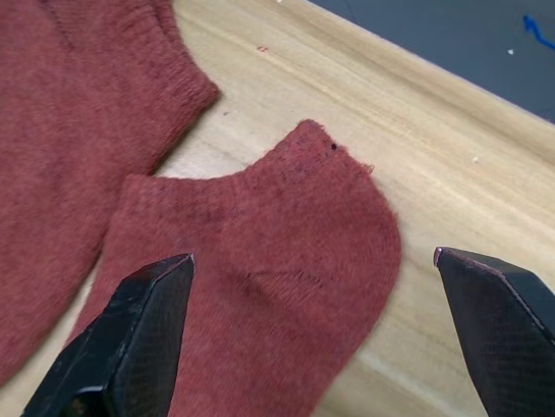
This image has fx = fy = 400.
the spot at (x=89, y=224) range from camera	138 mm
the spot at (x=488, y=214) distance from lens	137 mm
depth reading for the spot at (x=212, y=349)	127 mm
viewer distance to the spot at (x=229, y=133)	147 mm
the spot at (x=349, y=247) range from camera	132 mm
